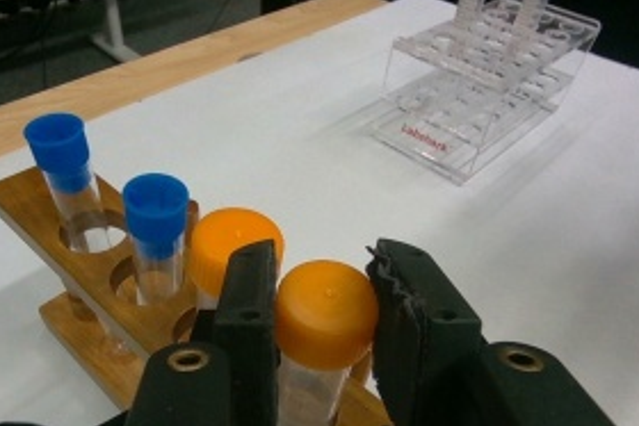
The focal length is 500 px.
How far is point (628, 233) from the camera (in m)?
0.314
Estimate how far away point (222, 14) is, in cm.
205.0
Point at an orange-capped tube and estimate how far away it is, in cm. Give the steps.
Pixel: (233, 226)
Edge pixels: (190, 275), (271, 219)
Size in pixels = √((271 − 190)² + (275 − 219)²) = 98 px
True size ≈ 2.1 cm
Distance = focal length × true size / size in pixels = 500 × 2.1 / 98 = 10.7 cm
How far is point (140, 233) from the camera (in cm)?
12.5
